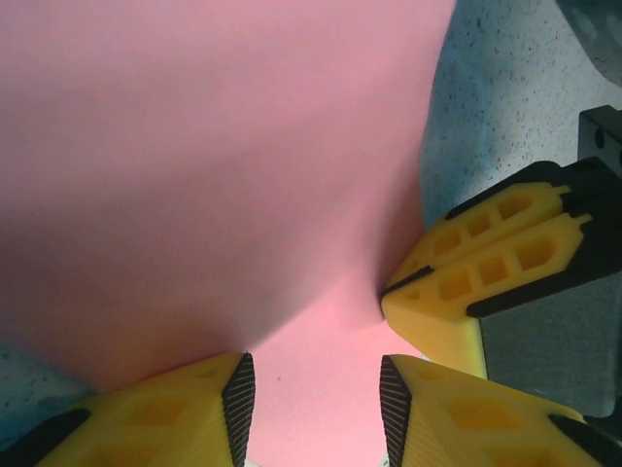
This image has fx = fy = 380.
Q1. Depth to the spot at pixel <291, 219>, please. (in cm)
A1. That's 9.9 centimeters.

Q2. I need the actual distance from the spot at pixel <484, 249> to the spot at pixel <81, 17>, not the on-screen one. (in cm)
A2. Looks like 11.0 centimeters.

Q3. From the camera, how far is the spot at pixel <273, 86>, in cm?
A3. 8.8 centimeters, roughly.

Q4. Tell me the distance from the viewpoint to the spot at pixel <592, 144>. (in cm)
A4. Close to 12.6 centimeters.

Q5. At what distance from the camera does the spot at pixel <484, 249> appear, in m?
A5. Estimated at 0.113 meters.

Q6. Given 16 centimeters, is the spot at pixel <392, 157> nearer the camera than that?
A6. yes

